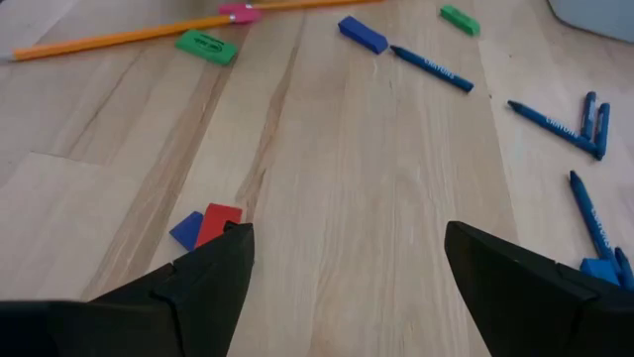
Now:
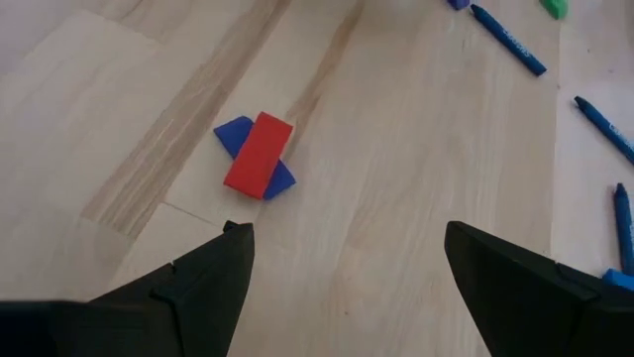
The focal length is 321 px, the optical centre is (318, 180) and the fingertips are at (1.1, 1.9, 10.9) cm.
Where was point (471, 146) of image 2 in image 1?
[419, 176]
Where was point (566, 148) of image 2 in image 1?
[512, 151]
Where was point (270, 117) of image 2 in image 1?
[219, 206]
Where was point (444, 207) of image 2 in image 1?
[406, 244]
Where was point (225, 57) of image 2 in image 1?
[169, 160]
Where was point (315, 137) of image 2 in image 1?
[267, 210]
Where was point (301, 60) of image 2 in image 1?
[241, 143]
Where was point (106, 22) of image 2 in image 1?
[54, 159]
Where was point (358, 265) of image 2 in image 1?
[333, 323]
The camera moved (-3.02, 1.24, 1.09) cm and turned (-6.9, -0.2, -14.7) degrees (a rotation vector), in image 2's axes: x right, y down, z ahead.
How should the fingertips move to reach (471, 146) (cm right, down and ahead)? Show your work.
Match in image 1: (419, 176)
Lens distortion: small
Corrected for the turn = (419, 176) rotated by (6.9, 0.2, 14.7) degrees = (423, 164)
Parallax in x = 423 − 471 = -48 px
Pixels from centre = 423 − 318 = 105 px
Depth = (focal length × move right − pixels from centre × move ahead) ÷ parallax = (321 × (-3.02) − 105 × 1.09) ÷ (-48) = (-969.42 − 114.45) ÷ (-48) = -1083.87 ÷ (-48) = 22.6 cm
Right of the camera = (x − centre x) × depth ÷ focal length = (471 − 318) × 22.6 ÷ 321 = 10.8 cm
Down from the camera = (y − centre y) × depth ÷ focal length = (146 − 180) × 22.6 ÷ 321 = -2.4 cm
From the fingertips = (right, down, depth) − fingertips = (10.8, -2.4, 22.6) − (1.1, 1.9, 10.9) = (9.7, -4.3, 11.7) cm
Between the fingers? no
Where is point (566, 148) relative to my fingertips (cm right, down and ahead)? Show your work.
Match in image 1: (512, 151)
Lens distortion: small
Corrected for the turn = (512, 151) rotated by (6.9, 0.2, 14.7) degrees = (521, 163)
Parallax in x = 521 − 566 = -45 px
Pixels from centre = 521 − 318 = 203 px
Depth = (focal length × move right − pixels from centre × move ahead) ÷ parallax = (321 × (-3.02) − 203 × 1.09) ÷ (-45) = (-969.42 − 221.27) ÷ (-45) = -1190.69 ÷ (-45) = 26.5 cm
Right of the camera ≈ 20.7 cm
Down from the camera ≈ -2.7 cm
From the fingertips = (right, down, depth) − fingertips = (20.7, -2.7, 26.5) − (1.1, 1.9, 10.9) = (19.6, -4.6, 15.6) cm
Between the fingers? no
